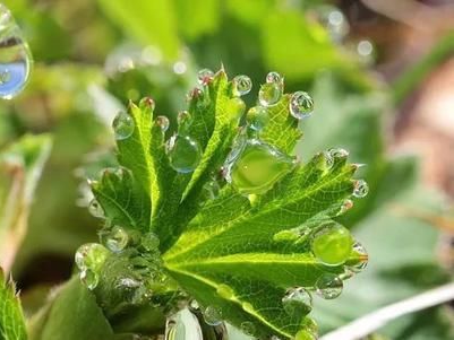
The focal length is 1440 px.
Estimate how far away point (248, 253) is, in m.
0.077
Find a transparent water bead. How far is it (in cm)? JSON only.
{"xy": [5, 60], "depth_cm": 8.3}
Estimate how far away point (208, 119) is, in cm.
7.7
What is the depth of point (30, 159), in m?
0.100
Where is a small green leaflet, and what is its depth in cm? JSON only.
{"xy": [231, 221], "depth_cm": 7.7}
